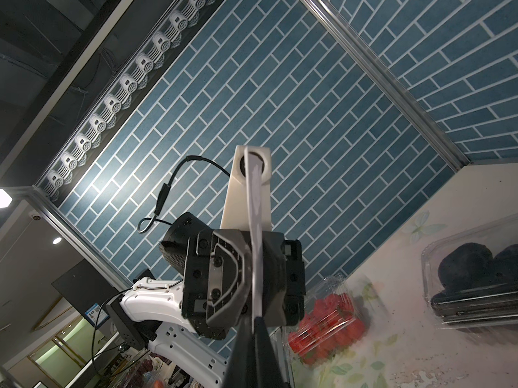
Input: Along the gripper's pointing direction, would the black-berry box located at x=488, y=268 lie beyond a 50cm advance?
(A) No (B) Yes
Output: (A) No
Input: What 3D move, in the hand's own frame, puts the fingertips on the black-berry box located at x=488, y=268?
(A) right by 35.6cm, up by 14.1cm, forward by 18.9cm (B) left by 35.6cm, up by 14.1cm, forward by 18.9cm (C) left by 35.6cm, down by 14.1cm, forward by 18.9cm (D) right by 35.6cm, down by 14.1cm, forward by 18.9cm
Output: (D) right by 35.6cm, down by 14.1cm, forward by 18.9cm
